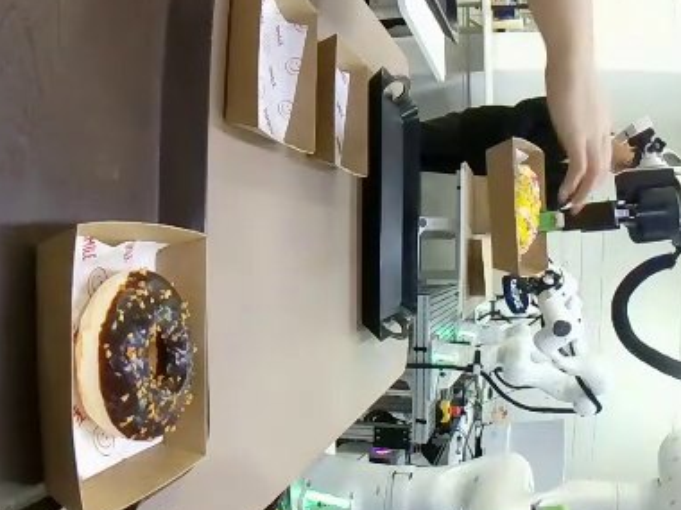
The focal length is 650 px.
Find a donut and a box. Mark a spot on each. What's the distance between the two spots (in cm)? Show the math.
Donut: pixel (131, 340), depth ~ 31.9 cm
Box: pixel (131, 487), depth ~ 32.8 cm
Gap in the image plane ~ 8.1 cm
Depth gap = 32.8 - 31.9 = 0.9 cm
Straight-line distance = sqrt(gap in the image plane**2 + depth gap**2) = sqrt(8.1**2 + 0.9**2) = 8.1 cm
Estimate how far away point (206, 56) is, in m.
0.394
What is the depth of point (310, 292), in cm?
71.6
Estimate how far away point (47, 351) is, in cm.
27.9
